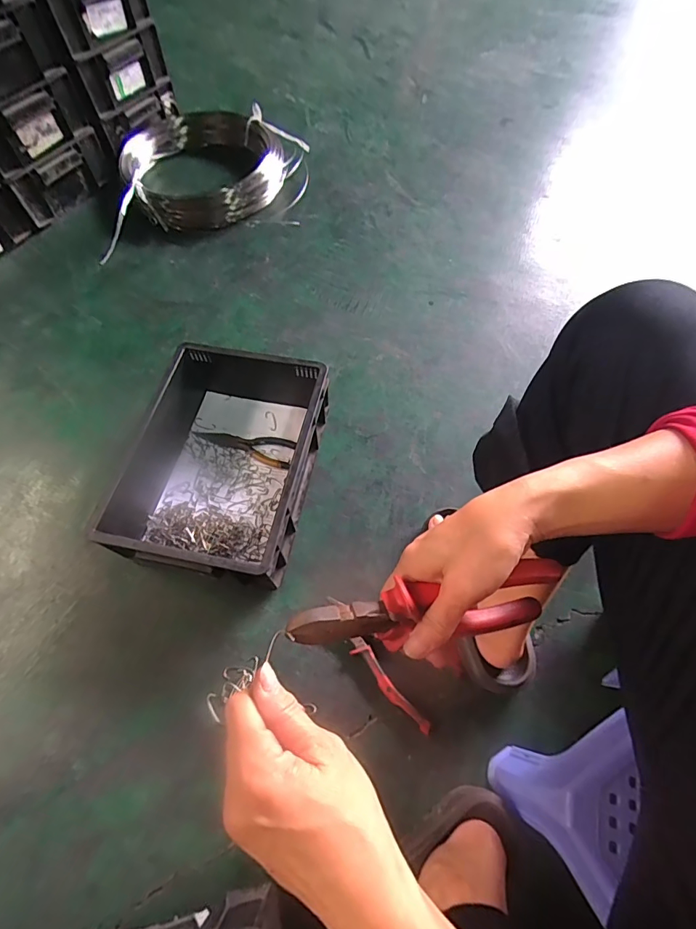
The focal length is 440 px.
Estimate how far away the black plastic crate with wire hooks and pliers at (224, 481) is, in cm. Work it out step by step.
Edges: (245, 352), (185, 569)
Physical size parallel to the image plane: about 34.2 cm
Size in pixels = sqrt((245 - 185)^2 + (569 - 352)^2) = 225 px
Depth = focal length * physical size / size in pixels = 440 * 34.2 / 225 = 66.9 cm
